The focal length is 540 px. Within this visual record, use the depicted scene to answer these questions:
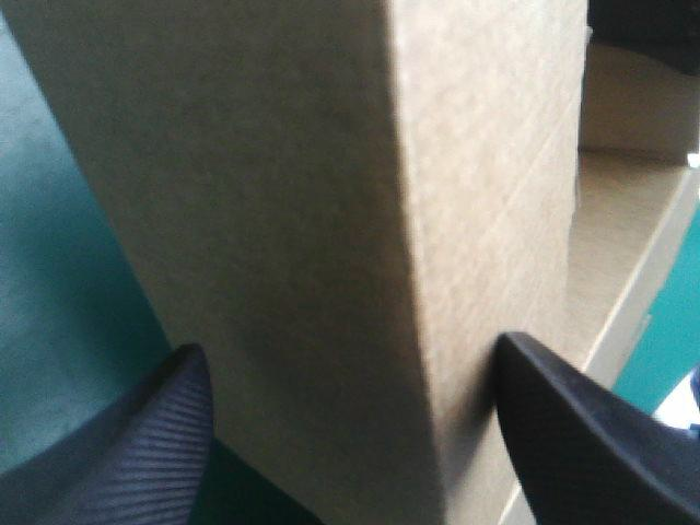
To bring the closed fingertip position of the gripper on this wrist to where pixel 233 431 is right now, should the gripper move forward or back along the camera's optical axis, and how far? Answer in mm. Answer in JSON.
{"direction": "forward", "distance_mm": 67}

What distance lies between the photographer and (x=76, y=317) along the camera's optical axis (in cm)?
25.8

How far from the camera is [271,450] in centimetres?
16.8

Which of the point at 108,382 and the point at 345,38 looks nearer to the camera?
the point at 345,38

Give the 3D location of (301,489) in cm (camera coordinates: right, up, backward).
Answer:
(-1.4, -8.0, -17.2)

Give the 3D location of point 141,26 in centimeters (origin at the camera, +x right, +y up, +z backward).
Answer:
(-3.3, 3.4, -8.8)

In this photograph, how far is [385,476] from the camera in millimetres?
121

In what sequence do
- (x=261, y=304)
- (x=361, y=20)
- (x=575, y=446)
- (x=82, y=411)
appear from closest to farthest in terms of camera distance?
(x=361, y=20)
(x=575, y=446)
(x=261, y=304)
(x=82, y=411)

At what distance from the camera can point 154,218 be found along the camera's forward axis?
12.9cm

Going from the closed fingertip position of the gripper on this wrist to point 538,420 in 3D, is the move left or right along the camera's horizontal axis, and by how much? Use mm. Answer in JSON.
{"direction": "right", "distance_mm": 32}

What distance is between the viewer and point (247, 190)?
0.093 metres

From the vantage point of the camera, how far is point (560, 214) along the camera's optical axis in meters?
0.140

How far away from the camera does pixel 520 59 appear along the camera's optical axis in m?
0.093

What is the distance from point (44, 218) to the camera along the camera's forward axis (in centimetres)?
25.7

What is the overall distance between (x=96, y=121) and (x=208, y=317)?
5.4 centimetres

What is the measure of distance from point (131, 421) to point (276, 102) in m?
0.054

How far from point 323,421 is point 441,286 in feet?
0.193

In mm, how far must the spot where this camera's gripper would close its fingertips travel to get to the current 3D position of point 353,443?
16

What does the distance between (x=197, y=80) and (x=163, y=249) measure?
0.063m

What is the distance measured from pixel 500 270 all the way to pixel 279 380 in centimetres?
5.9

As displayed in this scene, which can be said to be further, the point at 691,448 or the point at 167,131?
the point at 167,131

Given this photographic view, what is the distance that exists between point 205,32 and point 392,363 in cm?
6.0

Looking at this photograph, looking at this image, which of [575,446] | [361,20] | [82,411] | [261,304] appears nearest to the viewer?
[361,20]

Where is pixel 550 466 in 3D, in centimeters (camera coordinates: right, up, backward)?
(3.5, -3.9, -9.3)

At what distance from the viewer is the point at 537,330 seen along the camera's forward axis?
0.147 m

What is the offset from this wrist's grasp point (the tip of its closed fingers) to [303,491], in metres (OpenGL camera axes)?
(-0.015, -0.049, -0.051)
